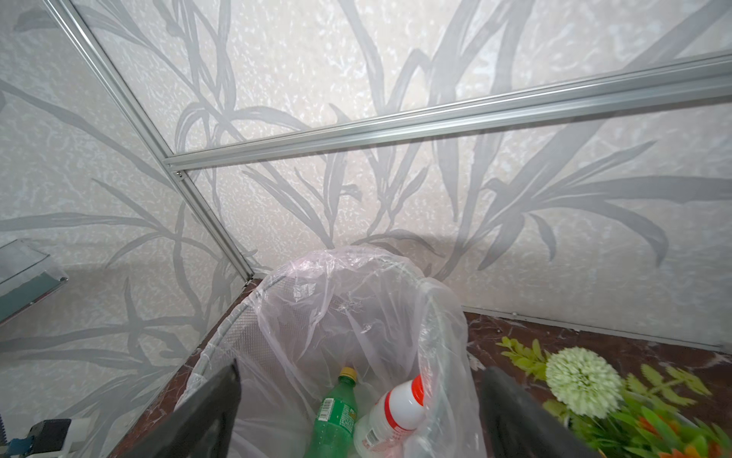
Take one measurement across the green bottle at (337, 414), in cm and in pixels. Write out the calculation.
True span ~ 5.9 cm
Endpoints: (319, 409), (356, 420)
Span in the image = sqrt((356 - 319)**2 + (420 - 409)**2) = 39 px
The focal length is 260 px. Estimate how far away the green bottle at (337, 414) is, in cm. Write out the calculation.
Depth = focal length * true span / span in the image = 260 * 5.9 / 39 = 39.3 cm
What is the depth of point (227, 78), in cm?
47.3
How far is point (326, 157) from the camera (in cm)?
49.4
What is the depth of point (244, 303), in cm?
32.9
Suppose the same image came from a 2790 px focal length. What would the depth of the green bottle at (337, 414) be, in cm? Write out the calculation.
Depth = focal length * true span / span in the image = 2790 * 5.9 / 39 = 422.1 cm
